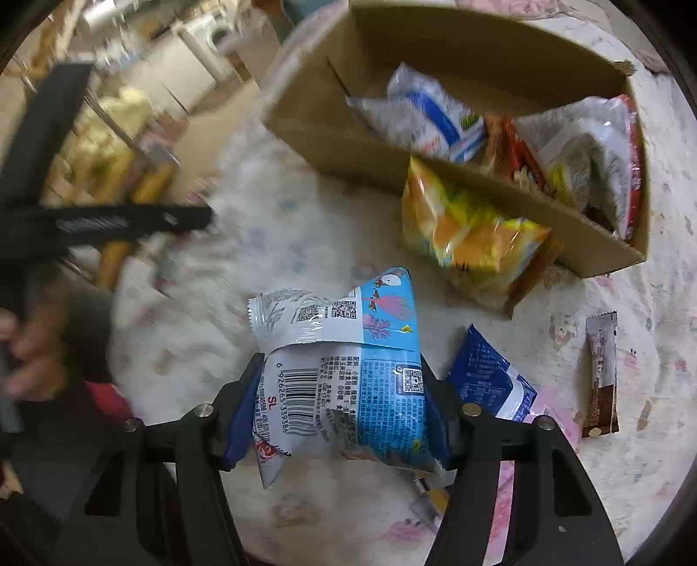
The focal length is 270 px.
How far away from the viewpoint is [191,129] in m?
1.619

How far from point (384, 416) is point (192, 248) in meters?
0.278

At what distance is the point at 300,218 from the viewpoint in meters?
0.233

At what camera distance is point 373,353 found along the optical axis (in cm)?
9.3

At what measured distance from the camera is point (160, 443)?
60 millimetres

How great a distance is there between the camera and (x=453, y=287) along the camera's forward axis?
0.178 m

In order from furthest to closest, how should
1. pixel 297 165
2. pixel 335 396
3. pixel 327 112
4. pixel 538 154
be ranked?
pixel 297 165 → pixel 327 112 → pixel 538 154 → pixel 335 396

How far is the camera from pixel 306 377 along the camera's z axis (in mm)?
94

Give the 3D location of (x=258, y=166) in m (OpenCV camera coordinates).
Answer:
(-0.098, -0.153, 0.297)

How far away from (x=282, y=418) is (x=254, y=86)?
2208 millimetres

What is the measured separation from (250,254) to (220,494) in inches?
8.40

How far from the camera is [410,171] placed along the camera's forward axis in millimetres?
130

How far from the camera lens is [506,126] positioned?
15.7 cm

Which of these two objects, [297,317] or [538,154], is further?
[538,154]

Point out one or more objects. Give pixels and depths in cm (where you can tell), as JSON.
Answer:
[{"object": "pink packet", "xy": [553, 413]}, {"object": "yellow-orange chip bag", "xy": [466, 235], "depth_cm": 12.8}, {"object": "brown bar", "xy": [600, 374]}, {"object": "dark blue packet", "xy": [487, 379], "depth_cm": 13.0}]

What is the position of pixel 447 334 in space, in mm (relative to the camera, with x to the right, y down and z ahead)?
(74, 30, 169)

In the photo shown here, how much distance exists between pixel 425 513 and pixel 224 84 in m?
2.916

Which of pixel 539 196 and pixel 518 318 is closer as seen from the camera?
pixel 539 196
